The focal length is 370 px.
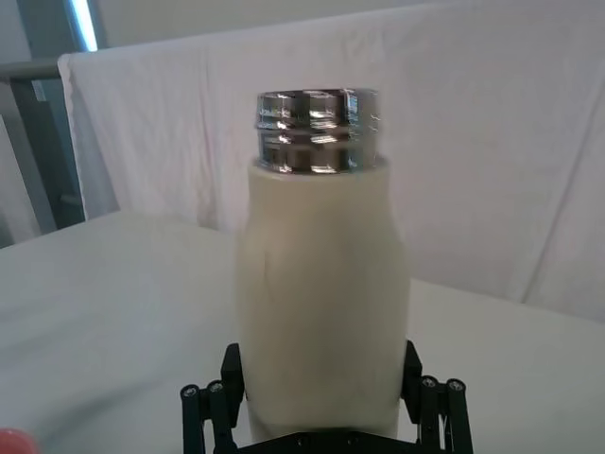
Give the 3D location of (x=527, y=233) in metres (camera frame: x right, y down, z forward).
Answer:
(0.246, 0.000, 0.412)

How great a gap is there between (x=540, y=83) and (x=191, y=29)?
0.80 meters

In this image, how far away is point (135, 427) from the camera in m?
0.27

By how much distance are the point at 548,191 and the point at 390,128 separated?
188 mm

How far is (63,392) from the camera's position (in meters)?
0.30

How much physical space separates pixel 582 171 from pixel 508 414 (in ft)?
0.83

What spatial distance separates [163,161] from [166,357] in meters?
0.49

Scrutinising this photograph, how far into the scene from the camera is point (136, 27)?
3.232 feet

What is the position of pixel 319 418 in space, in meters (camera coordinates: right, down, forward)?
(0.005, 0.070, 0.139)

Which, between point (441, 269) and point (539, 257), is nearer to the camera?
point (539, 257)

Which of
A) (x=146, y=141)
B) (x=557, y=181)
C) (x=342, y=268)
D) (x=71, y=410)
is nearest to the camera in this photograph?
(x=342, y=268)

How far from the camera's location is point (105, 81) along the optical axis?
29.12 inches

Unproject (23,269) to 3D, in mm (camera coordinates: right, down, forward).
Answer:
(-401, 51, 523)

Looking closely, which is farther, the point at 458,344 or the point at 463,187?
the point at 463,187

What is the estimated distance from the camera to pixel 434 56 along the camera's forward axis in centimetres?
41.0

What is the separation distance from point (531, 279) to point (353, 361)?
381mm

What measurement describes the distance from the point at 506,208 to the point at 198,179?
1.671 ft

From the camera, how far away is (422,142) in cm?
44.6

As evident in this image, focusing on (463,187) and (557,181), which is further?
(463,187)

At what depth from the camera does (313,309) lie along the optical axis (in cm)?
12.2

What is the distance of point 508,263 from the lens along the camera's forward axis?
43.3 centimetres

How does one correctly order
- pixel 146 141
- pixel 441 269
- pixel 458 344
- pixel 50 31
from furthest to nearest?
pixel 50 31, pixel 146 141, pixel 441 269, pixel 458 344

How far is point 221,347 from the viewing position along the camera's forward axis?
0.35 meters
